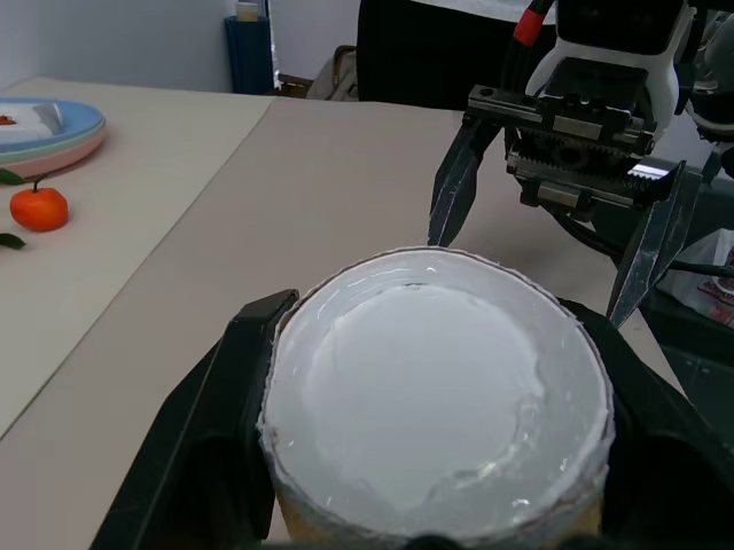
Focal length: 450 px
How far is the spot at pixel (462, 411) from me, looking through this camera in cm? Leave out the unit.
6.1
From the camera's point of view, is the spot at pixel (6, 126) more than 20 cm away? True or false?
true
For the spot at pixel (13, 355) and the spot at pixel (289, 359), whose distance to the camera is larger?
spot at pixel (13, 355)
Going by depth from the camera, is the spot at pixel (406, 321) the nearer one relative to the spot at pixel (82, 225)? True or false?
true
